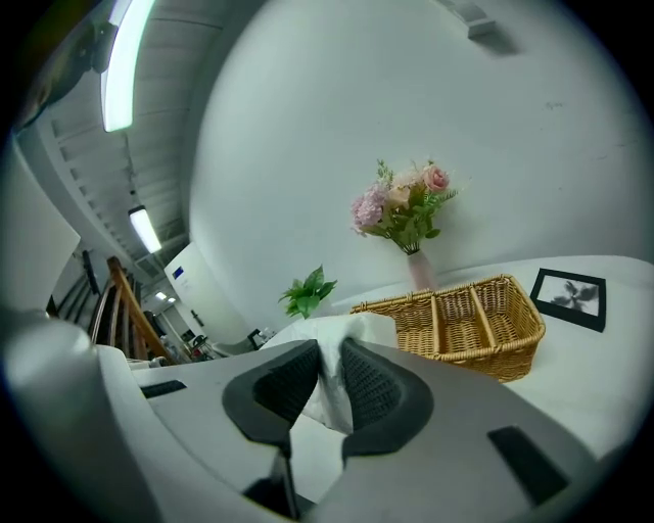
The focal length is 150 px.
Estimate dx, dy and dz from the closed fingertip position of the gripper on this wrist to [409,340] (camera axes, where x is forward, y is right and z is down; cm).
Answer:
(17.7, 17.2, 10.8)

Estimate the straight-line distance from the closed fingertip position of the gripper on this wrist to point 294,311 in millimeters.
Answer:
391

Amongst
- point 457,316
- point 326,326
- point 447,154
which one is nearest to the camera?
point 326,326

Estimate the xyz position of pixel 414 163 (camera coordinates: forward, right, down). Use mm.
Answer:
(326, 215, -256)

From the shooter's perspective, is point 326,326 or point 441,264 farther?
point 441,264

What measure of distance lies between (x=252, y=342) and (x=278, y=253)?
3.304 feet

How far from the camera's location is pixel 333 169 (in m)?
0.441

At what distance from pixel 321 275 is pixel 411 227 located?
287 millimetres

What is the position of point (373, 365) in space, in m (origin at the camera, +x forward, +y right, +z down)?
(0.074, 0.024, 0.055)

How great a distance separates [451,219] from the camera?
340 millimetres

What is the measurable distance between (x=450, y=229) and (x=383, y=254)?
21.4 cm

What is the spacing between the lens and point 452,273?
15.03 inches

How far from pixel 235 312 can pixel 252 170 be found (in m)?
2.456

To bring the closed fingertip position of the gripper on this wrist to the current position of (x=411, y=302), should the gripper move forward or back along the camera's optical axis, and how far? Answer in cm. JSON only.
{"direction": "forward", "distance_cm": 16.7}

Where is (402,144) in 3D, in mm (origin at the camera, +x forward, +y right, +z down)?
(317, 185, -308)

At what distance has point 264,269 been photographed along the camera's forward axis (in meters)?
0.979

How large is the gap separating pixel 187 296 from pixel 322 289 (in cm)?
306.1

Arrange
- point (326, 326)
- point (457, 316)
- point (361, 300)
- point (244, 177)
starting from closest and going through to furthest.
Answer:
1. point (326, 326)
2. point (457, 316)
3. point (361, 300)
4. point (244, 177)

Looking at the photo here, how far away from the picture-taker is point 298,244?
0.683 metres

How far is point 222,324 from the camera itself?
90.52 inches

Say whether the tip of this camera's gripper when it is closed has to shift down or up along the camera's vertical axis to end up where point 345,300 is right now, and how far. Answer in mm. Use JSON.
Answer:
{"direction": "down", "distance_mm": 97}

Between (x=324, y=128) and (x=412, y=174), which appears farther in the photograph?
(x=324, y=128)

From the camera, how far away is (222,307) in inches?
89.31

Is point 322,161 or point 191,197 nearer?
point 322,161

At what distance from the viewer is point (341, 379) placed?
3.96 inches

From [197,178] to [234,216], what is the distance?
72.6cm

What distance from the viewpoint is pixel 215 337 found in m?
2.304
